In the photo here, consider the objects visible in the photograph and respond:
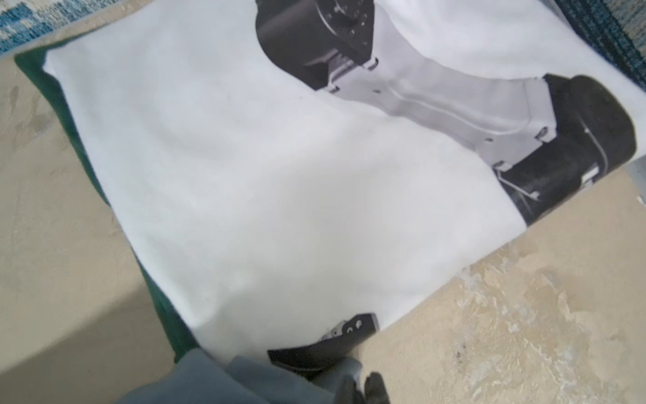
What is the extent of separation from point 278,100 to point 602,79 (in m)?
0.15

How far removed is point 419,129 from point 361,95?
3.3cm

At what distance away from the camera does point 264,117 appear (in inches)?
6.02

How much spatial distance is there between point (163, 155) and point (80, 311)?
0.371 feet

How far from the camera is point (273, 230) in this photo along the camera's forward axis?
0.14m

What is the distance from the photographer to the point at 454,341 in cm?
16.5

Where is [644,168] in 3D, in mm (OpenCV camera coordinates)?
(246, -24, 212)

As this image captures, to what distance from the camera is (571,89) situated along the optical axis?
0.13 meters

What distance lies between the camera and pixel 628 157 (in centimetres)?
12.6

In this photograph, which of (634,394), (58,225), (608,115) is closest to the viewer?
(608,115)

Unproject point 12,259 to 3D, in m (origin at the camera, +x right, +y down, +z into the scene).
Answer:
(-0.183, 0.033, 0.206)

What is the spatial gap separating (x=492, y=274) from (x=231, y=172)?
0.15 metres

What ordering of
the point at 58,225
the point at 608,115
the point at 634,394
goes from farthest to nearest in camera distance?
the point at 58,225 > the point at 634,394 > the point at 608,115

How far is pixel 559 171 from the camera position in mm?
124

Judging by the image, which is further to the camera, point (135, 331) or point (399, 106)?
point (135, 331)

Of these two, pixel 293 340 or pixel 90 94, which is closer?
pixel 293 340

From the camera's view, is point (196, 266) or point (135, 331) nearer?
point (196, 266)

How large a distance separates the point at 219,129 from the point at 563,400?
0.23 meters

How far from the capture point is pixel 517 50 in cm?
14.2

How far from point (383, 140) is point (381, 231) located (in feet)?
0.13

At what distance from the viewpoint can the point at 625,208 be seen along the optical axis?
0.17m

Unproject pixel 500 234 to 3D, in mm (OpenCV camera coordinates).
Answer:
(79, 14, 129)

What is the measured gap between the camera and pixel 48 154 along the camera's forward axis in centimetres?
21.9
